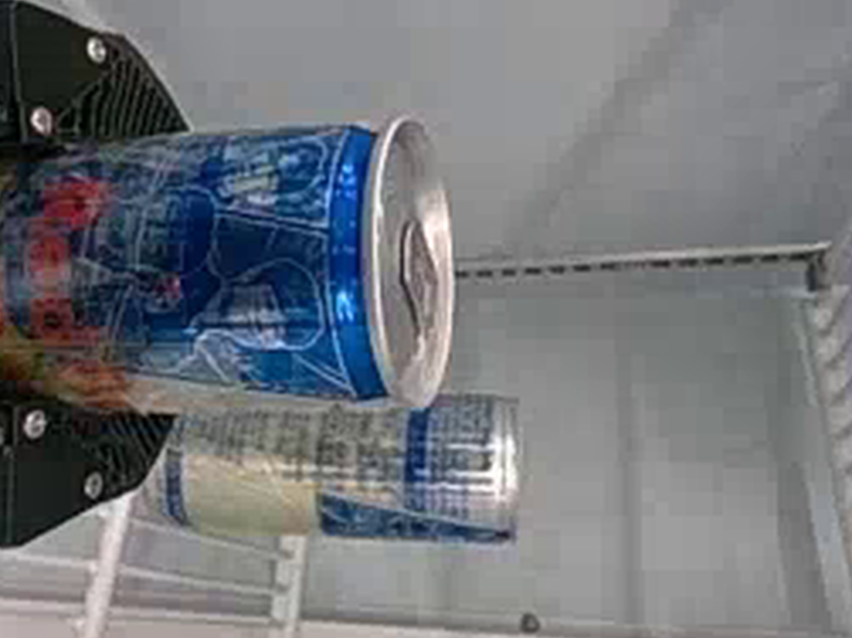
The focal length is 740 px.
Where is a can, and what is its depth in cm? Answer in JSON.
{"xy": [201, 269], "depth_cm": 12.0}
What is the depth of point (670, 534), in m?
0.381
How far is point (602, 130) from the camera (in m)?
0.308
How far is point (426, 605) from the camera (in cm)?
39.4
